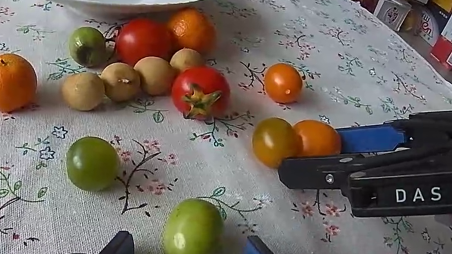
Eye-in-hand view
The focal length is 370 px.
The arm must reach the dark green tomato at 92,163, starting from the lone orange at 8,82; which direction across the image is that, right or left? -> right
If I tell you to grab whichever is farther left in the image, which do you take, the dark green tomato at 92,163 or the orange tomato at 318,138? -> the dark green tomato
If you read the image row by row starting at the top edge, which of the orange tomato at 318,138 or the lone orange at 8,82 comes up first? -> the lone orange
If the camera turned away from the lone orange at 8,82 by mistake, from which edge of the view would the lone orange at 8,82 leave, right or left? -> left
Seen from the camera, in which direction would pushing the orange tomato at 318,138 sideways never bring it nearer to the light green tomato at 193,235: right or left? -> right
After mirroring the image left-to-right, which would appear higher, the lone orange at 8,82 or the dark green tomato at 92,163? -> the lone orange
